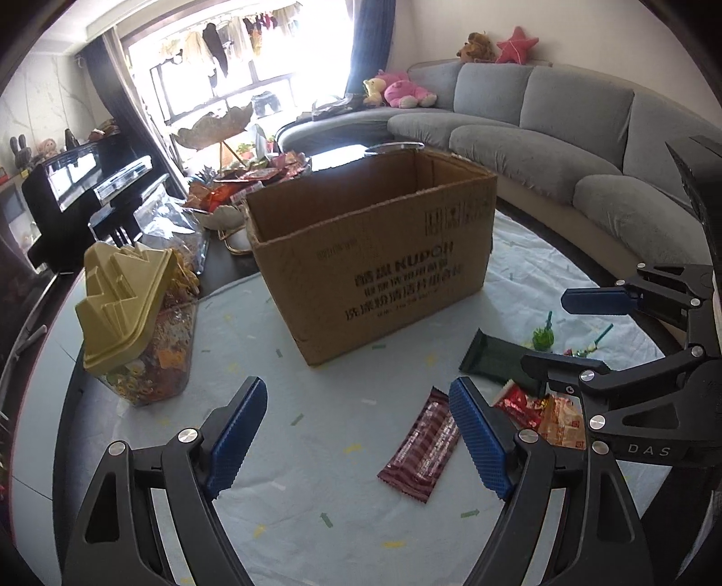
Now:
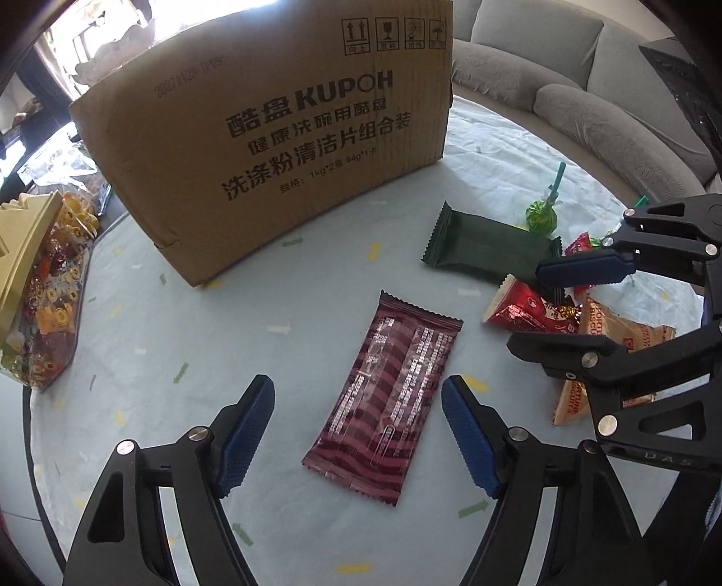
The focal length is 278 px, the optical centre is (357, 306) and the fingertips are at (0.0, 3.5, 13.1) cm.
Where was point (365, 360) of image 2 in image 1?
[419, 424]
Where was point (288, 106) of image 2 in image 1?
[390, 269]
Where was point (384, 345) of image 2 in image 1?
[431, 417]
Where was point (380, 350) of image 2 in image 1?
[428, 419]
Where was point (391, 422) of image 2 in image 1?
[430, 458]
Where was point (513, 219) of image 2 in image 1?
[524, 339]
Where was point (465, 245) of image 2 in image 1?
[487, 361]
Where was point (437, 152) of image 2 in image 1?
[479, 284]
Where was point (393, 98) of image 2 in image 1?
[452, 257]
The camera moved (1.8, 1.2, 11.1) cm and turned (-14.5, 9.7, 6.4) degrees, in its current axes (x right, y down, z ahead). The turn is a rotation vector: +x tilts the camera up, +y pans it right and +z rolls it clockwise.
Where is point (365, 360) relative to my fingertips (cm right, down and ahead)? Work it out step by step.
Same point in image 1: (419, 424)
Lens distortion: too large to triangulate
Estimated depth ≈ 13.2 cm
Right of the camera = (x - centre x) * depth / focal length = (365 - 357) * 13.2 / 278 = 0.4 cm
Down from the camera = (y - centre y) * depth / focal length = (360 - 306) * 13.2 / 278 = 2.6 cm
From the fingertips = (right, down, depth) - fingertips = (0.4, 2.6, 13.2) - (0.0, 3.5, 13.1) = (0.4, -0.9, 0.1) cm
Would closing now pinch that exact spot? yes
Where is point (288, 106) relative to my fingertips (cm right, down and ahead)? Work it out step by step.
Same point in image 1: (390, 269)
Lens distortion: too large to triangulate
Estimated depth ≈ 11.3 cm
Right of the camera ≈ -3.6 cm
Down from the camera ≈ -10.4 cm
From the fingertips = (right, down, depth) - fingertips = (-3.6, -10.4, 11.3) - (0.0, 3.5, 13.1) = (-3.6, -13.9, -1.8) cm
Would closing now pinch that exact spot? no
